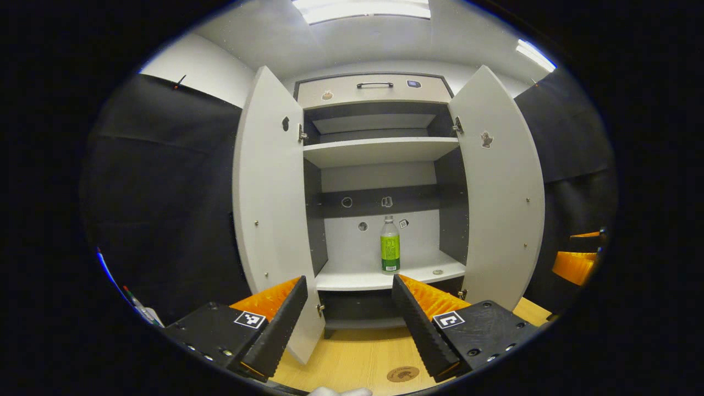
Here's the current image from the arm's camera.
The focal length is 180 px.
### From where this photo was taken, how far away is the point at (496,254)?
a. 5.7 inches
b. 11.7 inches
b.

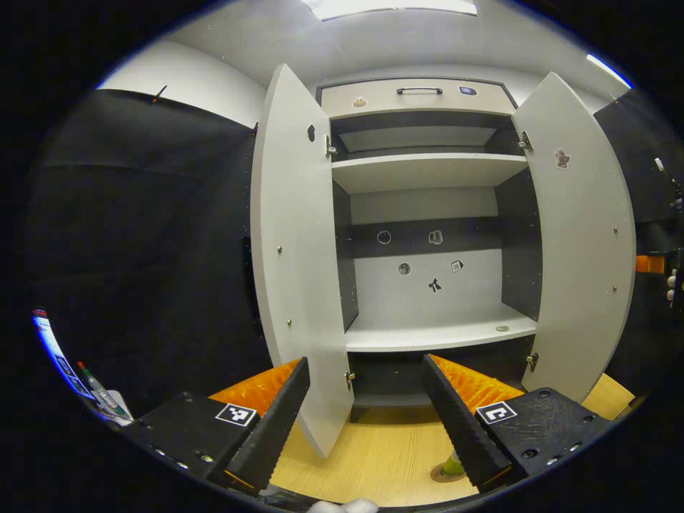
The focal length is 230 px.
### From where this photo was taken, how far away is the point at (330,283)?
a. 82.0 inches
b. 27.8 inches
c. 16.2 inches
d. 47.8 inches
c.

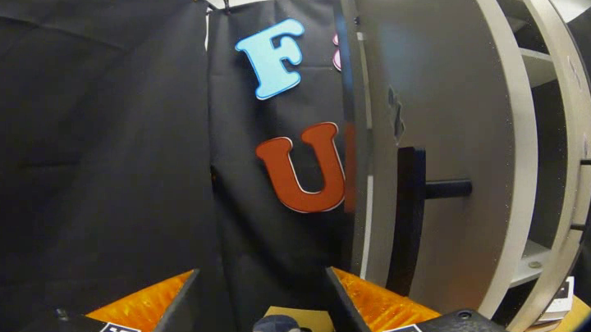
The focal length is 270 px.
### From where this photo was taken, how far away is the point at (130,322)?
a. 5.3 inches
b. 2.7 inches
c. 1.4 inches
b.

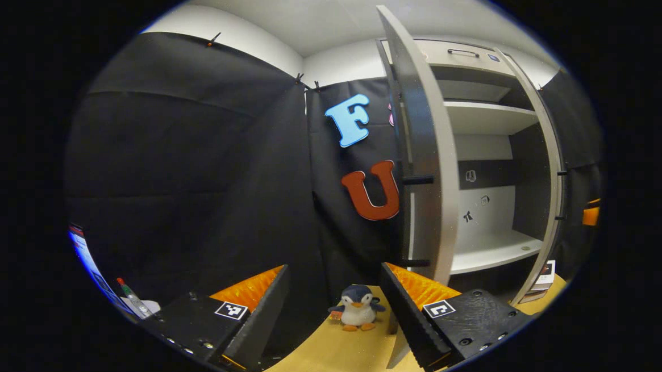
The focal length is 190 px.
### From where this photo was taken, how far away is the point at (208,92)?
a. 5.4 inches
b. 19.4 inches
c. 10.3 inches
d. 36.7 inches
b.

